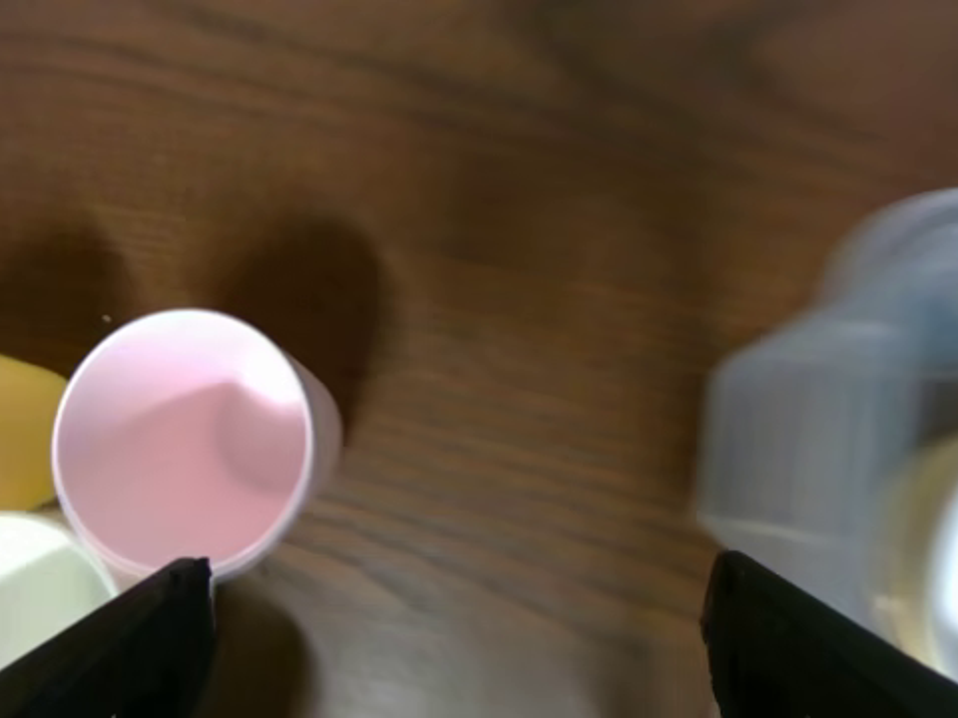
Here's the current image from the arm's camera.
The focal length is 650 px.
(1) What's the forward offset of the pink cup seen at (198, 427) from the fingertips along the tool axis? Measure in millimeters. Return JSON.
Solution: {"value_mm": 150}
(2) The pink cup seen at (198, 427), left or right of the fingertips, and how much? Measure in millimeters. Return JSON. Use signs: + is right.
Solution: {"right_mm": -98}
